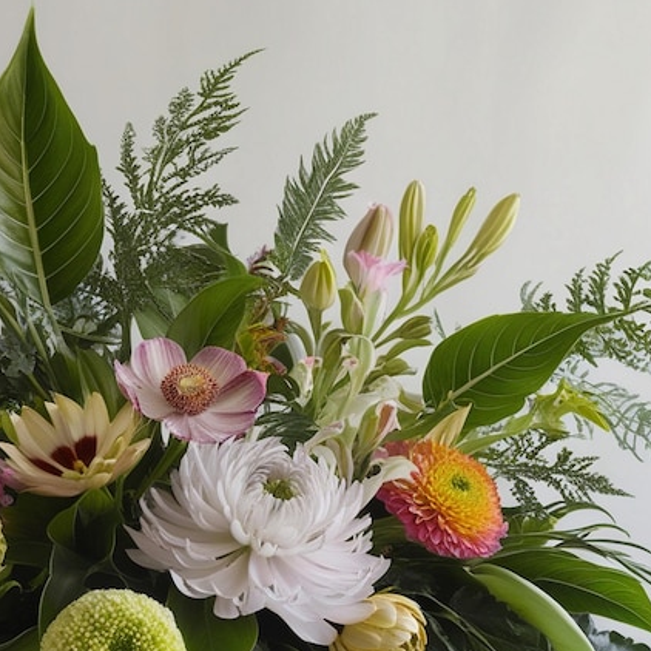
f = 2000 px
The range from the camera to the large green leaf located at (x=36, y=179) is 110.1cm.
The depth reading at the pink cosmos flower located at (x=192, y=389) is 105.5cm.
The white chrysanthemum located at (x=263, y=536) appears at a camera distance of 103.4cm.
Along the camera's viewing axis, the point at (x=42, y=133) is 108.8cm out.
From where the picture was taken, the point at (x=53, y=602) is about 101.4cm away.
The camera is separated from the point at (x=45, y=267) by 112.8cm.
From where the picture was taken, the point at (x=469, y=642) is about 113.7cm away.
